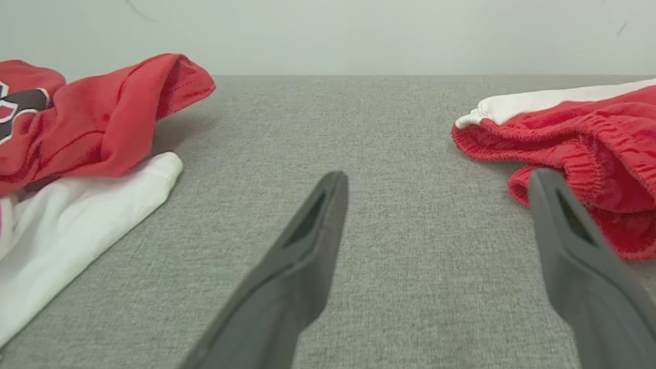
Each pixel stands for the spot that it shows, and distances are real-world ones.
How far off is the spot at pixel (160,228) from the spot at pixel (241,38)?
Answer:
35.4 centimetres
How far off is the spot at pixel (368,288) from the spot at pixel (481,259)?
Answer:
5.0 centimetres
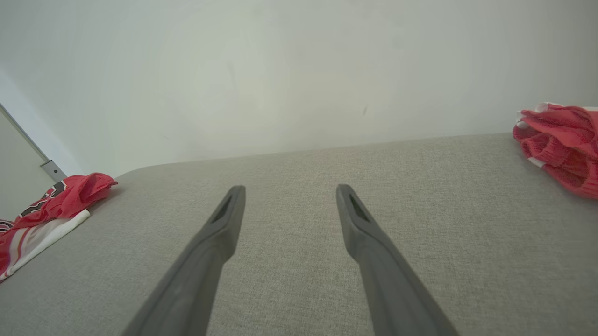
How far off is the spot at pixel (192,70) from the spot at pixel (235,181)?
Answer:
33.8 centimetres
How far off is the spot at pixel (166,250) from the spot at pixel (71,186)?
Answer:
29.5 centimetres
